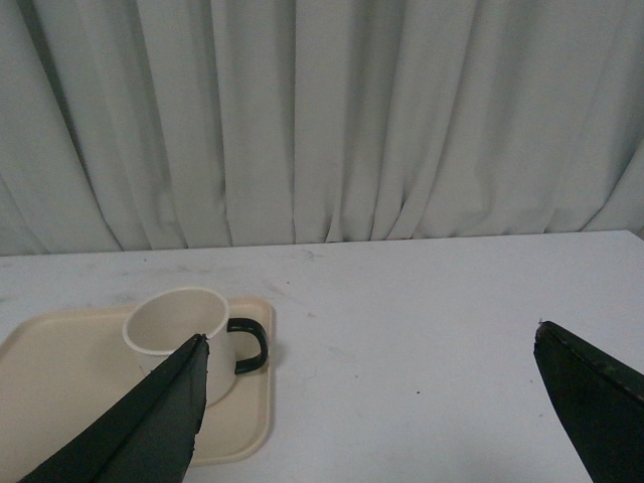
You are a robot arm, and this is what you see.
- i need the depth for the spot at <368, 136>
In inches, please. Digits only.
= 21.3
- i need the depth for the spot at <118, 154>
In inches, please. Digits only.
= 20.9
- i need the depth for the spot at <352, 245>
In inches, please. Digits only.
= 25.3
